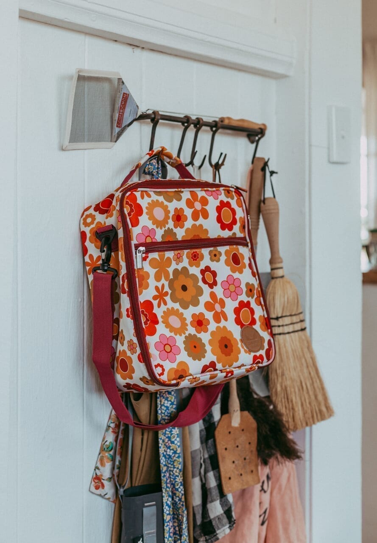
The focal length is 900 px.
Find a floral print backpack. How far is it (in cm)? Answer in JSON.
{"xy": [173, 290], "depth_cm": 126.4}
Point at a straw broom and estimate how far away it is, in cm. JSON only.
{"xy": [291, 342], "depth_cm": 150.5}
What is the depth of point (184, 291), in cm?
127.4
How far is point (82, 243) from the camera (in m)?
1.314
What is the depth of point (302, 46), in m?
1.546
